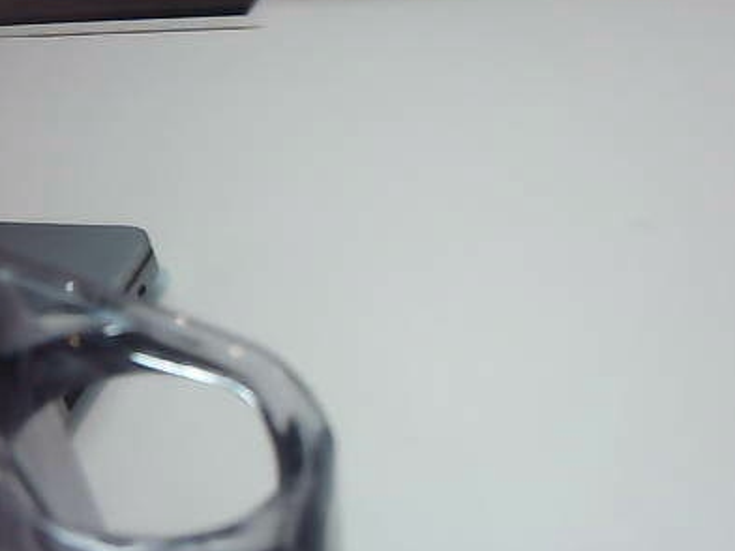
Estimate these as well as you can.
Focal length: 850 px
What's the depth to the point at column 460, row 353? Answer in a sentence. In camera coordinates, the point at column 460, row 353 has a depth of 26.0 cm.
How far away does the point at column 569, row 158 sit from the point where this was shot? Answer in a sentence. The picture puts the point at column 569, row 158 at a depth of 33.8 cm.
The point at column 188, row 134 or the point at column 351, row 265, which one's closer? Answer in a sentence. In the depth comparison of the point at column 351, row 265 and the point at column 188, row 134, the closer one is the point at column 351, row 265.
What's the camera's distance to the point at column 72, row 10? Answer in a sentence. The camera is separated from the point at column 72, row 10 by 54.8 cm.
I want to know how far the point at column 201, row 59 is from the camera. Answer in a sentence. Looking through the camera, the point at column 201, row 59 is about 46.4 cm away.
